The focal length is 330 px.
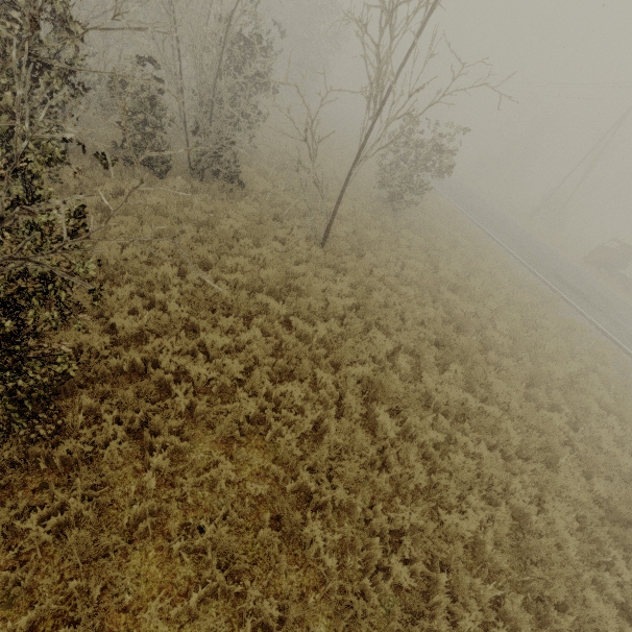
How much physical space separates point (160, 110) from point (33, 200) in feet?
28.3

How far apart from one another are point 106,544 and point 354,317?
6.93 m

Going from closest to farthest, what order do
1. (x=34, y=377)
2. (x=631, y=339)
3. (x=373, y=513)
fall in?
(x=34, y=377) → (x=373, y=513) → (x=631, y=339)

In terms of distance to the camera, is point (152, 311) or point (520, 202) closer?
point (152, 311)

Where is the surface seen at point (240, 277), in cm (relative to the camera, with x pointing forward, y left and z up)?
(811, 185, 92)

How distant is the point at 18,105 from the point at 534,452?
1005cm

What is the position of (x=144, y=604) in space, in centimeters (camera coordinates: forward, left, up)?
(362, 191, -320)

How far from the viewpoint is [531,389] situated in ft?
31.0

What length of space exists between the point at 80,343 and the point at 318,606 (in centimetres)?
516

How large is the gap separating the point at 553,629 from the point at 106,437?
6.86 meters

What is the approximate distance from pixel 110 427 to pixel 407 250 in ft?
39.9

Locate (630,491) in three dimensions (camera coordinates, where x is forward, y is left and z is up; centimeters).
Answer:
(703, -658, -368)

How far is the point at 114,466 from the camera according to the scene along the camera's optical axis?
4491 mm

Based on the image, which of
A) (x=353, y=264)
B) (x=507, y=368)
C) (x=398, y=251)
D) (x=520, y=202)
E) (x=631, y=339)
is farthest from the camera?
(x=520, y=202)

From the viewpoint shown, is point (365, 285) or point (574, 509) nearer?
point (574, 509)

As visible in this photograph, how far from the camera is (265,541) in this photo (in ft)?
14.5

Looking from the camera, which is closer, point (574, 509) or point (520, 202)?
point (574, 509)

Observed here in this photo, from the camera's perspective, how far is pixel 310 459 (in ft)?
18.6

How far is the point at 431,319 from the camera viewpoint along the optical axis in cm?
1012

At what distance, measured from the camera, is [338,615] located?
13.4 ft

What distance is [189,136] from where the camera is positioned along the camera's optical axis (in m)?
16.4

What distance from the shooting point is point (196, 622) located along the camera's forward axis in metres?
3.65
